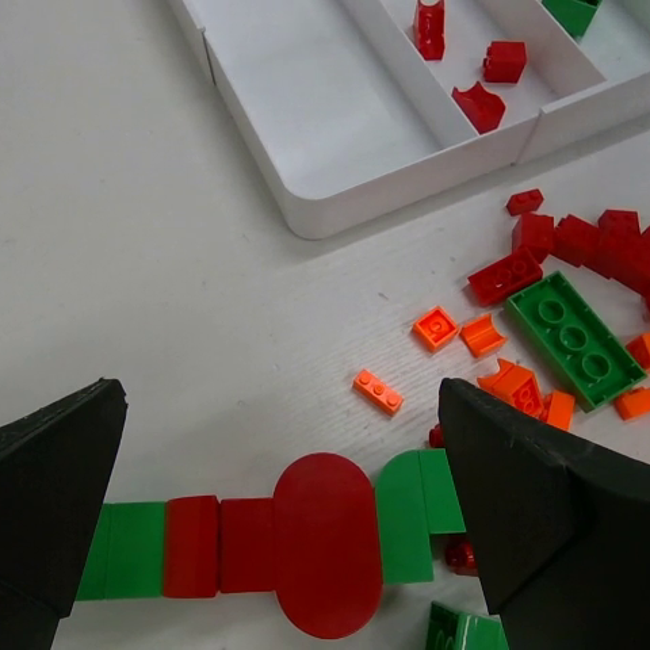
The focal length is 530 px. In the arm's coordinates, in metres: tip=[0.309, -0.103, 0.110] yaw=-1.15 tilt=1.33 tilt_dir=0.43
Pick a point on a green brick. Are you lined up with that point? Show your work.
Green brick: pixel (596, 366)
Spot straight below the gripper: (296, 464)
Gap right in the image ≈ 0.142 m
Gap up in the image ≈ 0.041 m
Image right, in the arm's axes = (cos(yaw), sin(yaw)) = (cos(-1.15), sin(-1.15)) = (0.408, -0.913)
Image up, in the arm's axes = (-sin(yaw), cos(yaw)) = (0.913, 0.408)
Move = gap right × image right + gap up × image up = 0.142 × (0.408, -0.913) + 0.041 × (0.913, 0.408) = (0.095, -0.113) m
Goal = tip + move = (0.309, -0.103) + (0.095, -0.113) = (0.404, -0.216) m
Length of the move = √(0.095² + (-0.113)²) = 0.148 m
Lined up (within 0.02 m)? 0.148 ≥ 0.02, so no
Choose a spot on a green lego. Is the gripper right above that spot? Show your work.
Green lego: pixel (404, 531)
Spot straight below the gripper: (296, 464)
Gap right in the image ≈ 0.042 m
Gap up in the image ≈ -0.032 m
Image right, in the arm's axes = (cos(yaw), sin(yaw)) = (cos(-1.15), sin(-1.15)) = (0.408, -0.913)
Image up, in the arm's axes = (-sin(yaw), cos(yaw)) = (0.913, 0.408)
Move = gap right × image right + gap up × image up = 0.042 × (0.408, -0.913) + (-0.032) × (0.913, 0.408) = (-0.012, -0.051) m
Goal = tip + move = (0.309, -0.103) + (-0.012, -0.051) = (0.297, -0.154) m
Length of the move = √((-0.012)² + (-0.051)²) = 0.052 m
Lined up (within 0.02 m)? 0.052 ≥ 0.02, so no
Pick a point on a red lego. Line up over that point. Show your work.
Red lego: pixel (505, 60)
Spot straight below the gripper: (296, 464)
Gap right in the image ≈ 0.125 m
Gap up in the image ≈ 0.226 m
Image right, in the arm's axes = (cos(yaw), sin(yaw)) = (cos(-1.15), sin(-1.15)) = (0.408, -0.913)
Image up, in the arm's axes = (-sin(yaw), cos(yaw)) = (0.913, 0.408)
Move = gap right × image right + gap up × image up = 0.125 × (0.408, -0.913) + 0.226 × (0.913, 0.408) = (0.257, -0.022) m
Goal = tip + move = (0.309, -0.103) + (0.257, -0.022) = (0.566, -0.125) m
Length of the move = √(0.257² + (-0.022)²) = 0.258 m
Lined up before moving (within 0.02 m)? 0.258 ≥ 0.02, so no
